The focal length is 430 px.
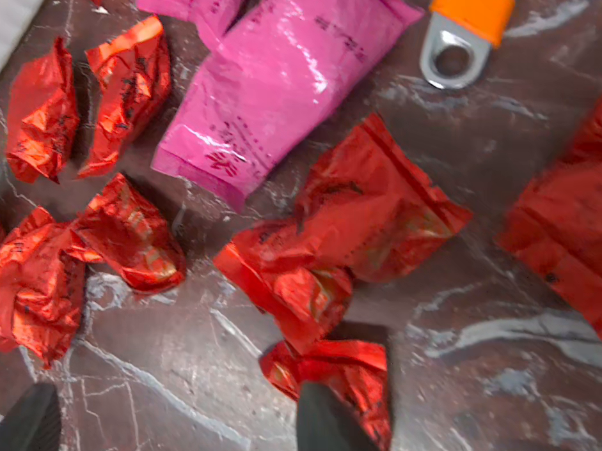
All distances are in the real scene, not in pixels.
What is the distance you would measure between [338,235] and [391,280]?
3.7 centimetres

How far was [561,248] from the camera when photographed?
0.173m

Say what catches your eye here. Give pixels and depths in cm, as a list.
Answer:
- red bag (335, 372): 19.7 cm

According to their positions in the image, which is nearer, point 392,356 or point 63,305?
point 392,356

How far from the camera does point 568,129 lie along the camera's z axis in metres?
0.196

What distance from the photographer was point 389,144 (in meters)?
0.186

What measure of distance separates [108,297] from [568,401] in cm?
21.2

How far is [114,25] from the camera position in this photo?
25.4 centimetres

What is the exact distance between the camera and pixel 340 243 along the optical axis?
0.575 feet

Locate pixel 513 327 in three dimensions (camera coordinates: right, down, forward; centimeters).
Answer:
(7.5, 3.4, 20.0)

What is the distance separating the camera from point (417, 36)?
0.685ft

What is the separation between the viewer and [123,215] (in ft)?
0.750

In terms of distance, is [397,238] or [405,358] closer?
[397,238]

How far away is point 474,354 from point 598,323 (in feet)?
0.137

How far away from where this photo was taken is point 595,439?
0.195 m

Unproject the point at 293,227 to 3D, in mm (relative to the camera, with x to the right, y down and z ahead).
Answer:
(-5, 0, 179)

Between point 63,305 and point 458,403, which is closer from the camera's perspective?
point 458,403
